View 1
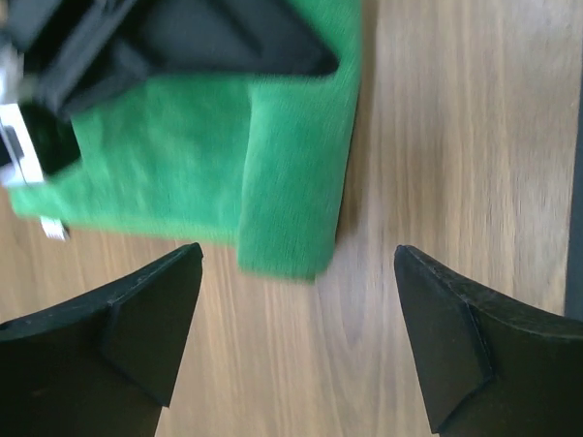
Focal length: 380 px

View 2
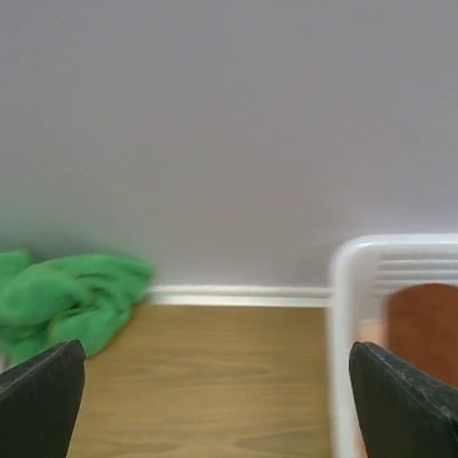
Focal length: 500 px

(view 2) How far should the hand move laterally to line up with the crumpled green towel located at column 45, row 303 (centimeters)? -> I'd say 17.0 cm to the left.
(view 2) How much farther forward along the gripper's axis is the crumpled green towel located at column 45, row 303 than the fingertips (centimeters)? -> Estimated 20.2 cm.
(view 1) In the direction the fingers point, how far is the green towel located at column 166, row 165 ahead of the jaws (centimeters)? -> Estimated 9.8 cm.
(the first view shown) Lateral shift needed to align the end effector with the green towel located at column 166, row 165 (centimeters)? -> Should be 9.0 cm to the left.
